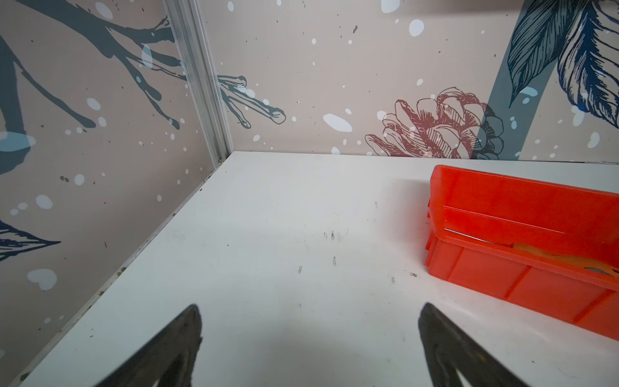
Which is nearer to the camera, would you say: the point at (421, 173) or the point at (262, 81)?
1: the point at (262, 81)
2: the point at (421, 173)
2: the point at (421, 173)
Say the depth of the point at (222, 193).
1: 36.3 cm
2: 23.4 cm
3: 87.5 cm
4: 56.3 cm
1: 36.3 cm
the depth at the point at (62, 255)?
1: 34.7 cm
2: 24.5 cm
2: 24.5 cm
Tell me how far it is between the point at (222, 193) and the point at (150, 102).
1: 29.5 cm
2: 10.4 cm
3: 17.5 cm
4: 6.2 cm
3: 17.5 cm
